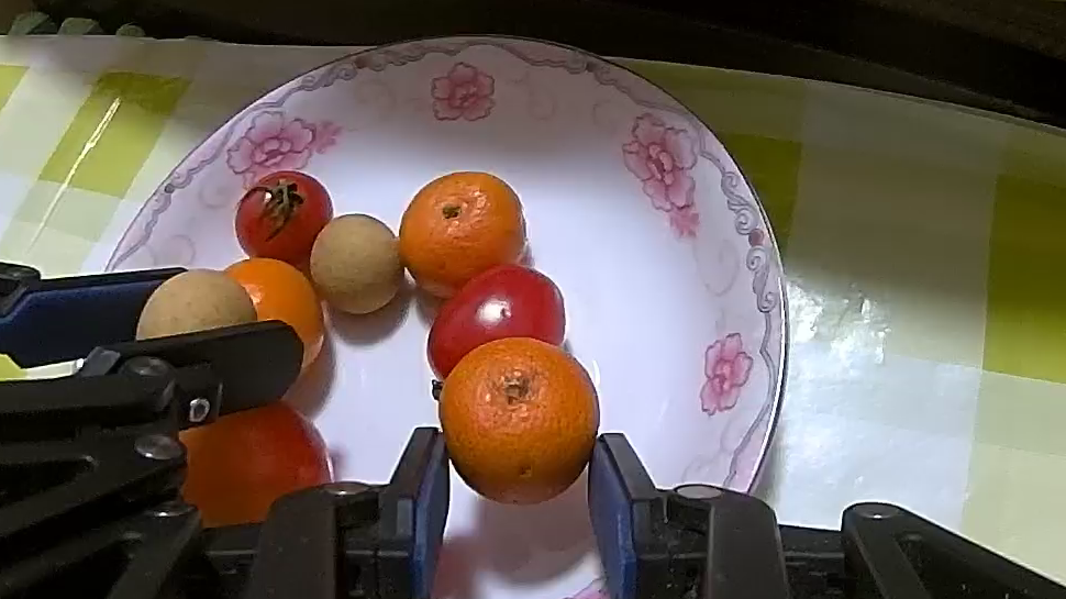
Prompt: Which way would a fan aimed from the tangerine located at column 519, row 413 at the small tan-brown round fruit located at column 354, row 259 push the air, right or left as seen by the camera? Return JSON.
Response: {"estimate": "left"}

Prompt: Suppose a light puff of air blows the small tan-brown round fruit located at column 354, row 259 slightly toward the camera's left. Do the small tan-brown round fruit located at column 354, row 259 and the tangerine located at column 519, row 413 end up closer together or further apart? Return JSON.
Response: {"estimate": "further apart"}

